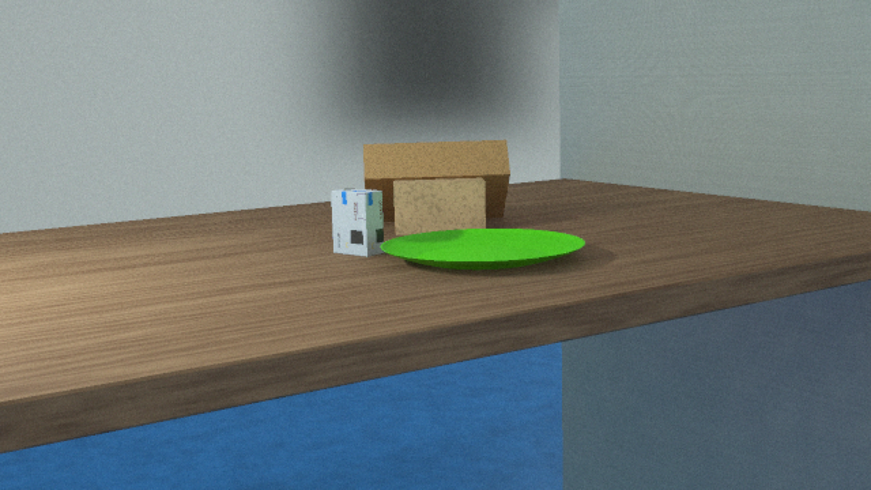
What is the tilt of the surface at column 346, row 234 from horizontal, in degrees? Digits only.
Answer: 90
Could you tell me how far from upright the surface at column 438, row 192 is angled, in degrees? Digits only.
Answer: 0
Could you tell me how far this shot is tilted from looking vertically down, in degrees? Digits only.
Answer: 81
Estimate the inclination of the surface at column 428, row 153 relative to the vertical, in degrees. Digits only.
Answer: 39
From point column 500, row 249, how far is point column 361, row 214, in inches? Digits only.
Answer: 5
